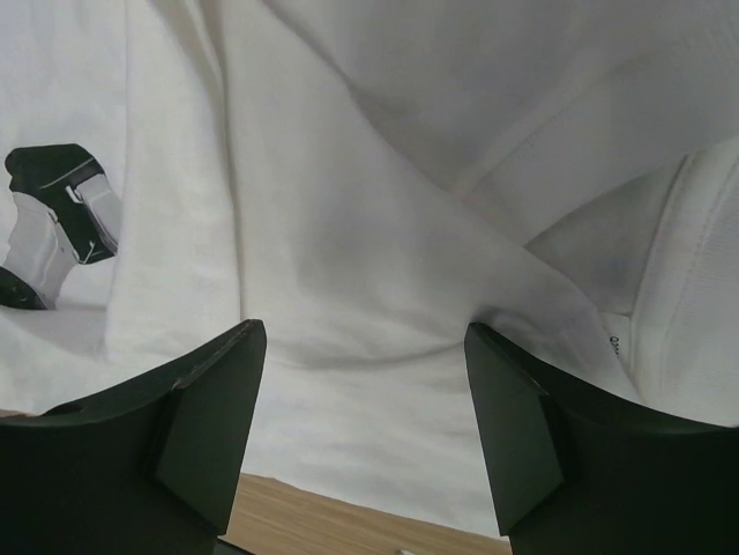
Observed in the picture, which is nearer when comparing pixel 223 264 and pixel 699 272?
pixel 699 272

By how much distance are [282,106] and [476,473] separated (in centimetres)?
16.2

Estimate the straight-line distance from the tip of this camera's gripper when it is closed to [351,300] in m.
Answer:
0.018

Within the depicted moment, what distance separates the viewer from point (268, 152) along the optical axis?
0.494 ft

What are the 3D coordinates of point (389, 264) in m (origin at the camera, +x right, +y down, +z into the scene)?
(0.006, -0.004, 0.149)

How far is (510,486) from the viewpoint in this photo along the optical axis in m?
0.103

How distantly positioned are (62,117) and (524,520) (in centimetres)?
22.4

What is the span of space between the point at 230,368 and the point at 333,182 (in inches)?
2.59

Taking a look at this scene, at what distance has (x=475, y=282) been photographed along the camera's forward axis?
5.49 inches

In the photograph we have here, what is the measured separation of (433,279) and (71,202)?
0.593 feet

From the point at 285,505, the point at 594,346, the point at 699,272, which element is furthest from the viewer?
the point at 285,505

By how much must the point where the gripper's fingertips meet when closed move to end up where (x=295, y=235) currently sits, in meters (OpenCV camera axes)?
(-0.024, -0.033, 0.012)

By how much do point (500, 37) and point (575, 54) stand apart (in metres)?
0.017

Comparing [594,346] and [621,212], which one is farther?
[594,346]

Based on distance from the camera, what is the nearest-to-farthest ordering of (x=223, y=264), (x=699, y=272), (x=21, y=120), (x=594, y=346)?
(x=699, y=272)
(x=594, y=346)
(x=223, y=264)
(x=21, y=120)

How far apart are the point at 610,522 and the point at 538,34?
98 millimetres

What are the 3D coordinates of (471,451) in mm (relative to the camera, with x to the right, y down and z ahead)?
(41, 70, 182)

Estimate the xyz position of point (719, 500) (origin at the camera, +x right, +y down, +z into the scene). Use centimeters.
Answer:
(3.6, 2.3, 4.6)

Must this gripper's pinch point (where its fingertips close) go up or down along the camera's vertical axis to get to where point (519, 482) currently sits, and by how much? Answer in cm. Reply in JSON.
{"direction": "down", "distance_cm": 2.6}

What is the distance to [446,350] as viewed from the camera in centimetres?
15.9

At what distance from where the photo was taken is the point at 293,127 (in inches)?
5.60

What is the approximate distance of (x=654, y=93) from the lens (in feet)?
0.322

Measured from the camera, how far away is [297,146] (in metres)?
0.145

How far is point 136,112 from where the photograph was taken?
0.516 ft

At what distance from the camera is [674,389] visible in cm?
13.2

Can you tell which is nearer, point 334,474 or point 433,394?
point 433,394

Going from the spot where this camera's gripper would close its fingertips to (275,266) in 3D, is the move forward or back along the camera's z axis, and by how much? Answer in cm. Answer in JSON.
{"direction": "forward", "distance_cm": 2.3}
